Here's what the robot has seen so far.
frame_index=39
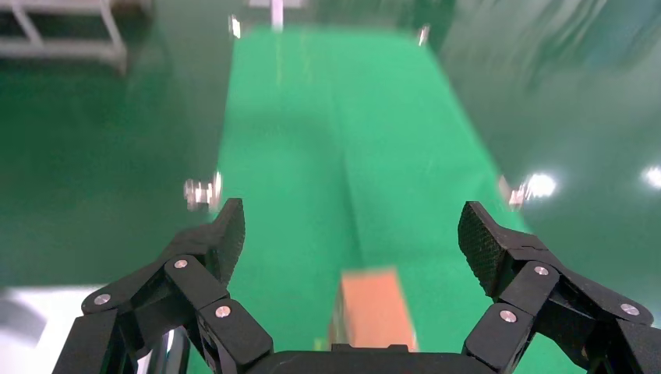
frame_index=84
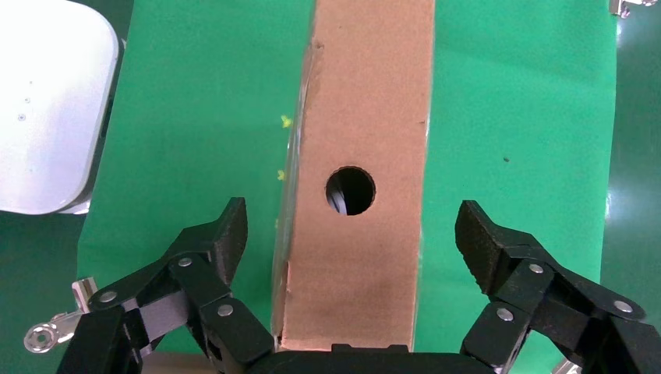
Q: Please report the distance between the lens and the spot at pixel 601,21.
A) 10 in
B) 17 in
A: B) 17 in
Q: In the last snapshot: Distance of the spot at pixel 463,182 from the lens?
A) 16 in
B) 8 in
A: A) 16 in
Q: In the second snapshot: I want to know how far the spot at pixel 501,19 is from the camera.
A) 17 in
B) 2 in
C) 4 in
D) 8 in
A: A) 17 in
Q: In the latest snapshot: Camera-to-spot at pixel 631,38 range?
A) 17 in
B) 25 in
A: A) 17 in
